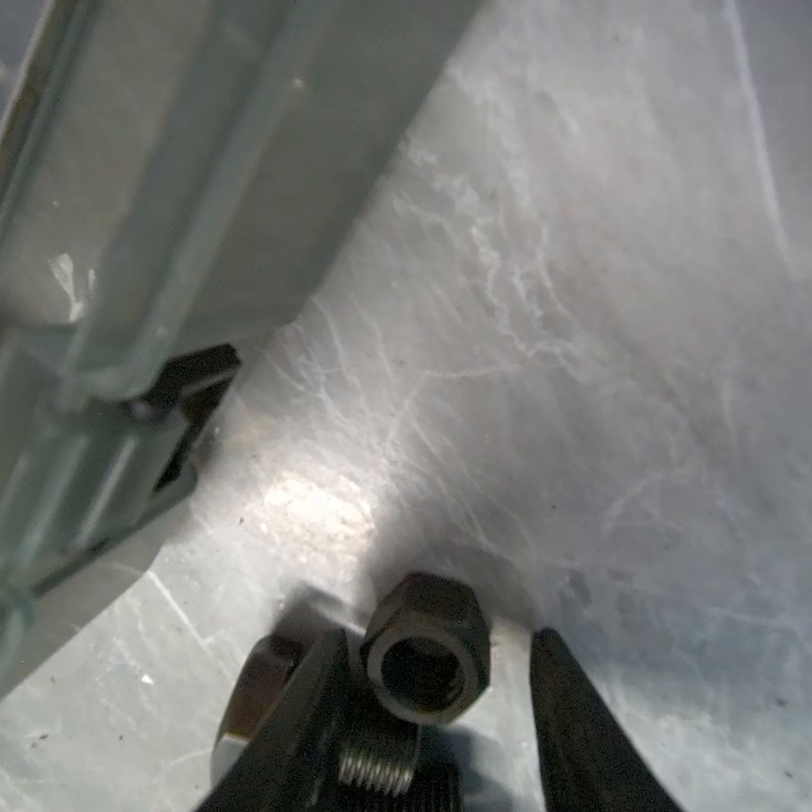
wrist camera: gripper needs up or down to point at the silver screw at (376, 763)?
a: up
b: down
b: down
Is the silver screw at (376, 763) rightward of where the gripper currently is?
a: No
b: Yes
a: No
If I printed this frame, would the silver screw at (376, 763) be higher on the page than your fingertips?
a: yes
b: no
b: no
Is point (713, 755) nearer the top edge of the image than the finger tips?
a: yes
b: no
b: no
